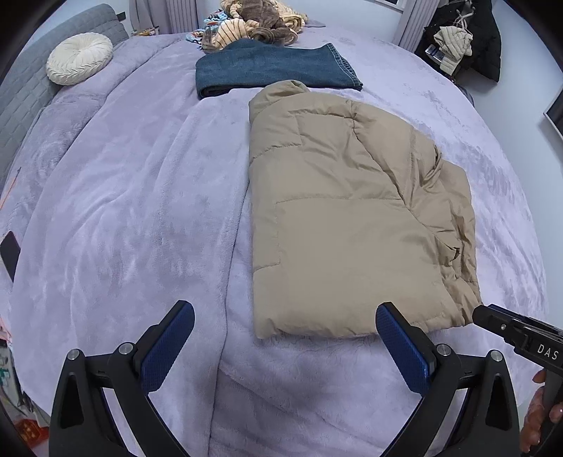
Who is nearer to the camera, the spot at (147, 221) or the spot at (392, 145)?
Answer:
spot at (392, 145)
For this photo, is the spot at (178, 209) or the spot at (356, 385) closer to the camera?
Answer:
spot at (356, 385)
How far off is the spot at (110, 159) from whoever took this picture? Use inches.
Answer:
12.1
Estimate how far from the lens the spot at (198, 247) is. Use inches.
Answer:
10.7
